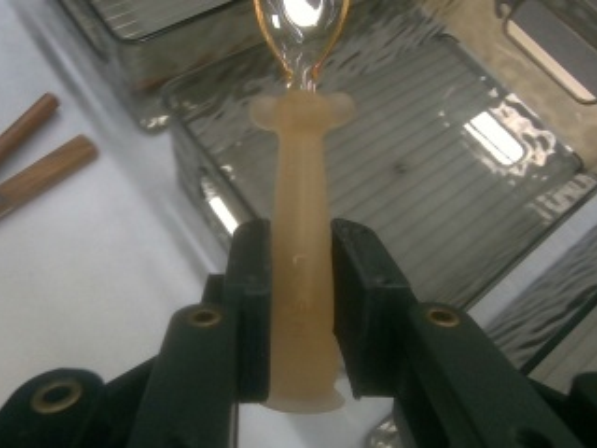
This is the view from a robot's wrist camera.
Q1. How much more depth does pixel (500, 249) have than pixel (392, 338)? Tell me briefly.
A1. 201 mm more distance.

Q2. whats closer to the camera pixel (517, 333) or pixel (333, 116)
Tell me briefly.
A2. That's pixel (333, 116).

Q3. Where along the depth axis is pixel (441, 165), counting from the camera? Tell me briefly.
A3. That's 287 mm.

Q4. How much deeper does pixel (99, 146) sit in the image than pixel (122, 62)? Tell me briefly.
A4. The gap is 46 mm.

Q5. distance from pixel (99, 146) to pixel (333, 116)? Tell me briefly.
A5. approx 204 mm

